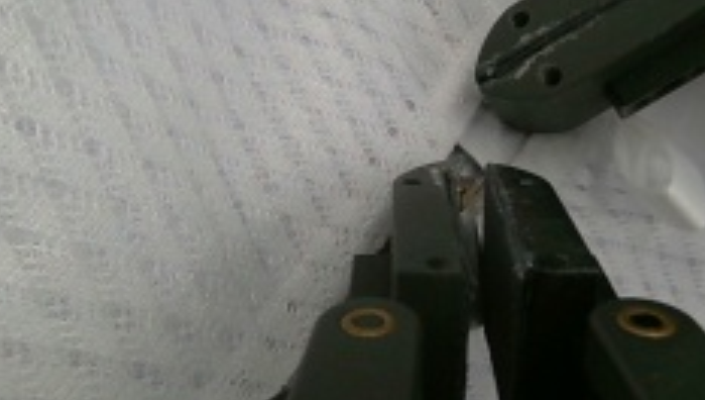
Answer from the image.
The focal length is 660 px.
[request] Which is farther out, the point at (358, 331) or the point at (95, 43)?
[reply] The more distant is the point at (95, 43).
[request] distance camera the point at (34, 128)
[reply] Estimated at 0.090m.
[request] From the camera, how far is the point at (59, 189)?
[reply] Somewhere near 0.089m.
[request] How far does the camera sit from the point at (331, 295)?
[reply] That's 0.100m.
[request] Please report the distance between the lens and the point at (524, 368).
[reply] I'd say 0.075m.
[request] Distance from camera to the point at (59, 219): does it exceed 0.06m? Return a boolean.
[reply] True
